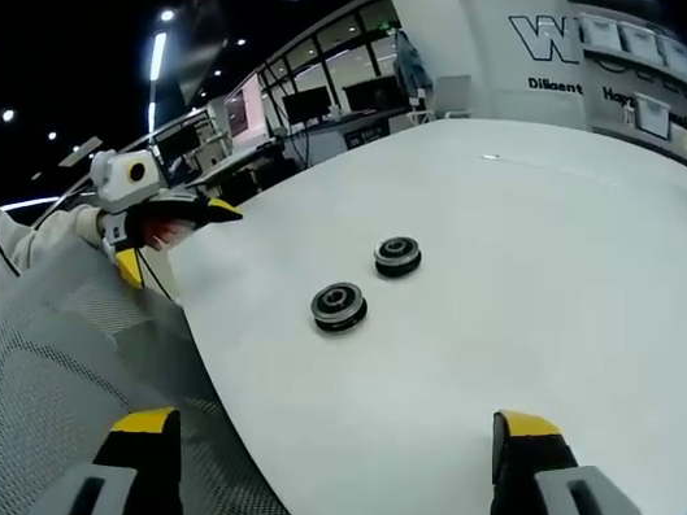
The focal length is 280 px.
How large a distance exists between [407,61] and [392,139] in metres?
1.69

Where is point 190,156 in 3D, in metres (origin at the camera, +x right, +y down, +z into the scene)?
(-2.075, -1.464, 3.213)

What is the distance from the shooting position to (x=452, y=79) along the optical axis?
1814 mm

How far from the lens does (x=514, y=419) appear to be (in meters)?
0.08

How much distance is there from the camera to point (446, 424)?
0.408 ft

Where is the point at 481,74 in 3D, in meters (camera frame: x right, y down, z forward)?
(1.116, -1.504, 1.654)

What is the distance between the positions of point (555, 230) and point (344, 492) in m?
0.31

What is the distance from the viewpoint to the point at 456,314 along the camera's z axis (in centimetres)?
19.1

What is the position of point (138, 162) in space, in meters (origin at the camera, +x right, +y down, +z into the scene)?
(-0.239, -0.122, 0.247)

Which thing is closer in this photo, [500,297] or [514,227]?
[500,297]

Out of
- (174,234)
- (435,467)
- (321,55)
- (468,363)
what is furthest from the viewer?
(321,55)

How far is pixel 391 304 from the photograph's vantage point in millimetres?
221

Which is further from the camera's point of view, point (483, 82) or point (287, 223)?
point (483, 82)

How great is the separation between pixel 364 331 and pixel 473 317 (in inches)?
3.29

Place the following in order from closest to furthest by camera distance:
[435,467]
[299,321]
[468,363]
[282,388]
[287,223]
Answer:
[435,467] → [468,363] → [282,388] → [299,321] → [287,223]

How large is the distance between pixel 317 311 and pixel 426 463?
137 millimetres

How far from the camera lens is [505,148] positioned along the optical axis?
524 mm

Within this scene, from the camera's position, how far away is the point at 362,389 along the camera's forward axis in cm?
16.0

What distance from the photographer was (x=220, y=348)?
0.23 meters

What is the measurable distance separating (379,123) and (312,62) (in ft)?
8.03

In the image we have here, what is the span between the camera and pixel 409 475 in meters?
0.10

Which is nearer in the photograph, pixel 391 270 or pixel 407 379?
pixel 407 379

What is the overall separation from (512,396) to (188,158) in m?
4.09
